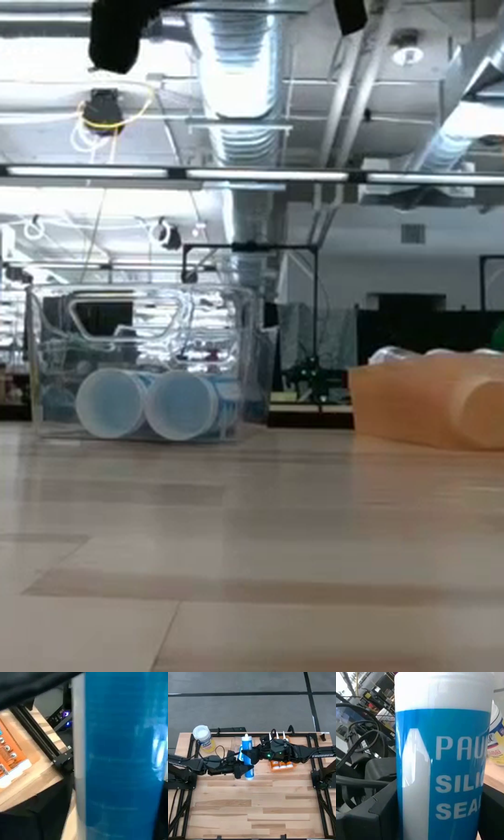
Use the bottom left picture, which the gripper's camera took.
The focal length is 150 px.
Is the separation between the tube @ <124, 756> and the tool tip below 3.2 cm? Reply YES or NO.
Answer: NO
